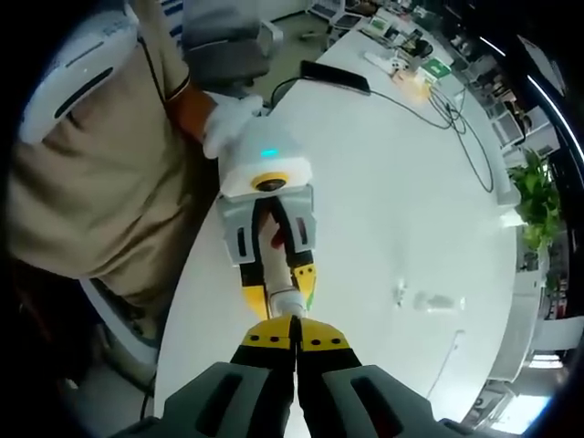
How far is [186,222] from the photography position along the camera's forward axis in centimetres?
25.1

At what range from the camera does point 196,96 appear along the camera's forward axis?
25.4cm

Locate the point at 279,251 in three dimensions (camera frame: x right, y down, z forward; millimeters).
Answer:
(-25, 32, 236)

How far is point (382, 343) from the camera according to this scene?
0.25 m

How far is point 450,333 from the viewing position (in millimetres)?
292

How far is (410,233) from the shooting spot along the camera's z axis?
0.980 feet

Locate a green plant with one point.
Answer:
(534, 188)

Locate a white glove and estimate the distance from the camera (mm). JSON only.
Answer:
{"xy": [228, 119], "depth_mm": 114}

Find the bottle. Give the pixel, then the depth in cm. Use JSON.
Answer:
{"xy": [281, 301], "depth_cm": 14.3}

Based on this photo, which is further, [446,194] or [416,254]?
[446,194]

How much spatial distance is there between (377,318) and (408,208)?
19.6 centimetres

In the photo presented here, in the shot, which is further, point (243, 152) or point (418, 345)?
point (418, 345)

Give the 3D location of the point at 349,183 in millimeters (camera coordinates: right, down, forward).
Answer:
(75, -63, 284)

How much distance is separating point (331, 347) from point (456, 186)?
1.705 feet

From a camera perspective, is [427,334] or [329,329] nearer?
[329,329]

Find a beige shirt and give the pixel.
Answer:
(91,182)

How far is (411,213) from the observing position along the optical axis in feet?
1.01

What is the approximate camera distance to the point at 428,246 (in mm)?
306

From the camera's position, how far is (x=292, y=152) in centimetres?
12.2

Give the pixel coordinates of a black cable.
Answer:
(456, 119)

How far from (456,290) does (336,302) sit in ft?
1.04

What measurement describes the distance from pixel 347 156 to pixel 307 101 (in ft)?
0.42

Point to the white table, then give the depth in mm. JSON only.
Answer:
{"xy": [392, 182], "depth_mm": 309}
